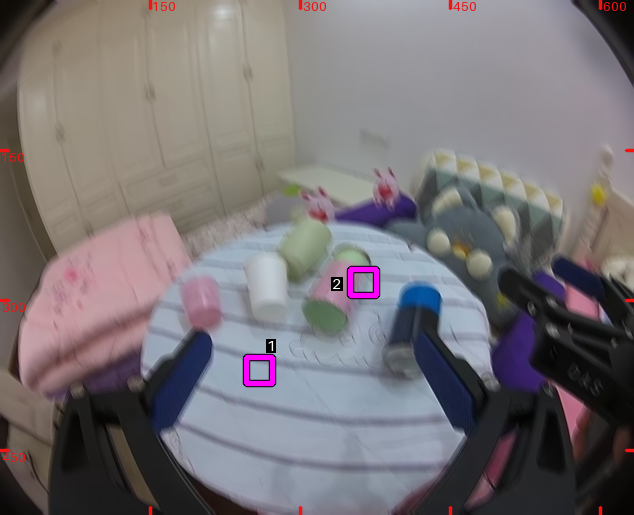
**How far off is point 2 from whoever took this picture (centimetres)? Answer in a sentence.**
Relative to the camera, point 2 sits at a depth of 35.9 cm.

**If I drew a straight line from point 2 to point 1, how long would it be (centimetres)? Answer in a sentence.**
As the crow flies, point 2 to point 1 is 19.5 cm.

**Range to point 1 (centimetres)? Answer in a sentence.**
Seen from the camera, point 1 lies at a depth of 28.8 cm.

